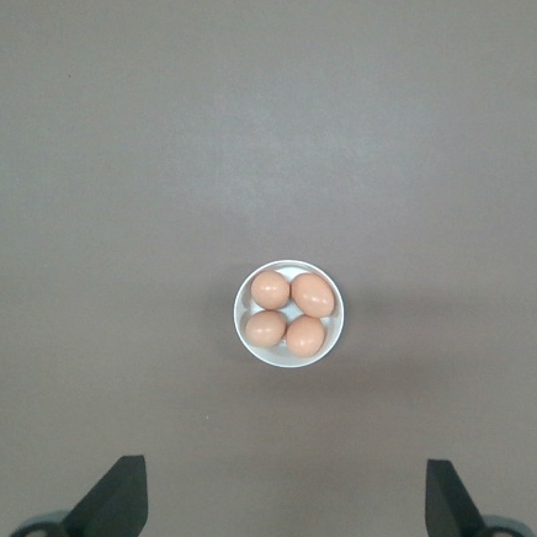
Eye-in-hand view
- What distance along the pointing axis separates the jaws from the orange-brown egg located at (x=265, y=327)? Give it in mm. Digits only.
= 355
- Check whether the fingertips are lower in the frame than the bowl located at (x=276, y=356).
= yes
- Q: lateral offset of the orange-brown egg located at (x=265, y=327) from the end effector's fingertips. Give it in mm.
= 47 to the left
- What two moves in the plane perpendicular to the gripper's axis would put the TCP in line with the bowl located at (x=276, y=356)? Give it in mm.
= 36 to the left, 48 down
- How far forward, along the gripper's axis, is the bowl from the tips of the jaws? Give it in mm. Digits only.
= 365
